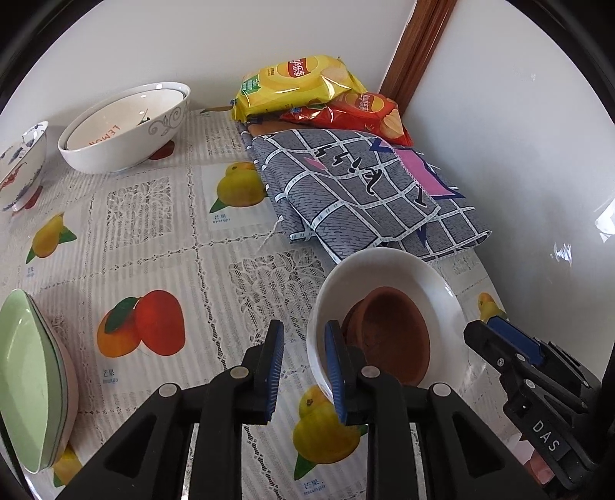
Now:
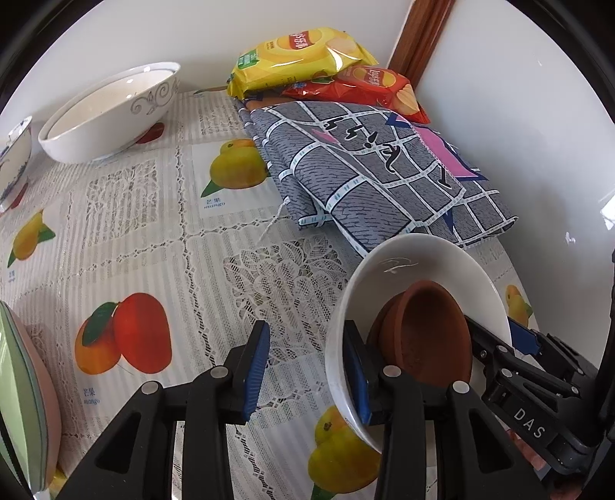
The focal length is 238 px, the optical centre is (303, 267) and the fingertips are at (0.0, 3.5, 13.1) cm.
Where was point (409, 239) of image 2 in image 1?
[372, 253]
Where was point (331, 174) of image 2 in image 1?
[316, 199]
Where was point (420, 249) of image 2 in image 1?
[382, 261]
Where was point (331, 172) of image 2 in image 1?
[316, 198]
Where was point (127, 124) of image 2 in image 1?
[144, 143]
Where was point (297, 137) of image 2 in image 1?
[290, 166]
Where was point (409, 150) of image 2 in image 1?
[389, 173]
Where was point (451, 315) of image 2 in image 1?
[411, 316]
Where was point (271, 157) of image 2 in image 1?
[269, 181]
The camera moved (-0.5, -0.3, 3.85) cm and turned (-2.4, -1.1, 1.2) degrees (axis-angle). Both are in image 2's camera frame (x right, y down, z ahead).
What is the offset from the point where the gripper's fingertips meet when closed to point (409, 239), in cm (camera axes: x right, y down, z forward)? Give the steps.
In image 1: (372, 253)
Lens distortion: too large to triangulate
Estimated depth ≈ 11.4 cm
Right of the camera ≈ 5.5 cm
Down from the camera ≈ -1.5 cm
From the fingertips = (right, down, depth) - fingertips = (5.5, -1.5, 11.4) - (0.0, 3.5, 13.1) = (5.5, -5.0, -1.7) cm
Would the fingertips close on that exact spot? no
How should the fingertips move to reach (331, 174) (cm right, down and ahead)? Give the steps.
In image 1: (316, 199)
Lens distortion: too large to triangulate
Estimated depth ≈ 13.7 cm
Right of the camera ≈ 1.7 cm
Down from the camera ≈ -5.7 cm
From the fingertips = (right, down, depth) - fingertips = (1.7, -5.7, 13.7) - (0.0, 3.5, 13.1) = (1.7, -9.2, 0.6) cm
Would the fingertips close on that exact spot? no
